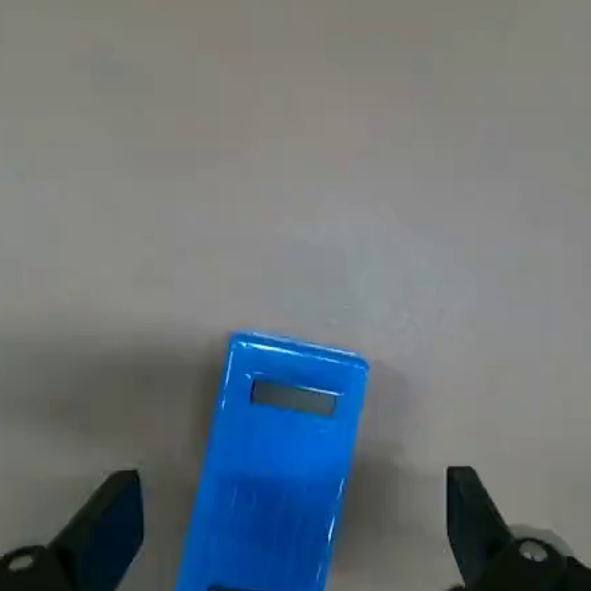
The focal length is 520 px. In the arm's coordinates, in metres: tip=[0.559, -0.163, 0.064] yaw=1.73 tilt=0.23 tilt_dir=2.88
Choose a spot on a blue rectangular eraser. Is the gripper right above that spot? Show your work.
Blue rectangular eraser: pixel (279, 469)
Where the gripper would land: (296, 452)
Gap right in the picture ≈ -0.006 m
Gap up in the picture ≈ -0.006 m
Picture right, in the arm's axes = (cos(yaw), sin(yaw)) = (cos(1.73), sin(1.73)) = (-0.159, 0.987)
Picture up, in the arm's axes = (-sin(yaw), cos(yaw)) = (-0.987, -0.159)
Move = gap right · picture right + gap up · picture up = -0.006 · (-0.159, 0.987) + (-0.006) · (-0.987, -0.159) = (0.007, -0.005) m
Goal = tip + move = (0.559, -0.163) + (0.007, -0.005) = (0.566, -0.168) m
Distance to move = √(0.007² + (-0.005)²) = 0.009 m
Lined up (within 0.02 m)? 0.009 < 0.02, so yes
